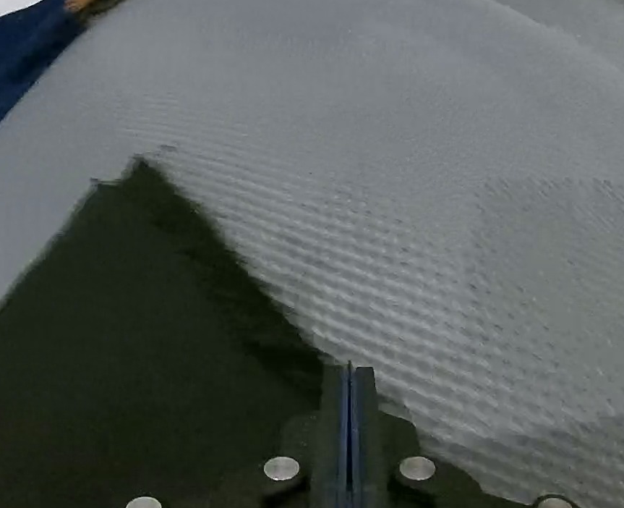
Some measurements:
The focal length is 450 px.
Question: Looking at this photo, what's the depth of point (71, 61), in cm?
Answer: 37.6 cm

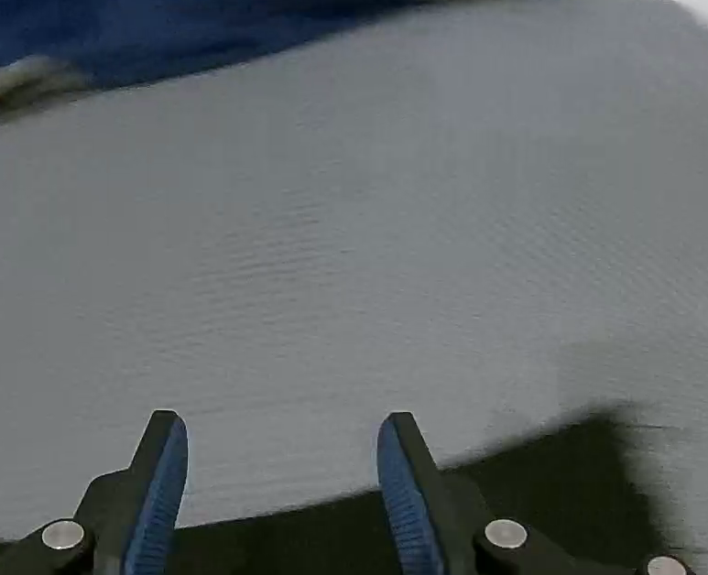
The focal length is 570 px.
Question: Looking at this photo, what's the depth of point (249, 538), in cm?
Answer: 19.1 cm

